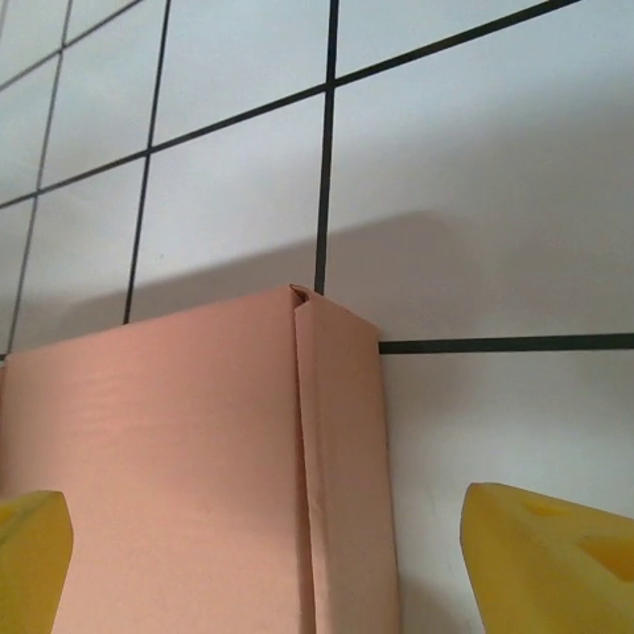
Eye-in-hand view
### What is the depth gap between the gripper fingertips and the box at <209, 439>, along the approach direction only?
Ignoring sideways offset, the box at <209, 439> is ahead of the fingertips along the tool axis by 4 cm.

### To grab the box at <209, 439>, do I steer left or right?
The box at <209, 439> is positioned to the gripper's left.

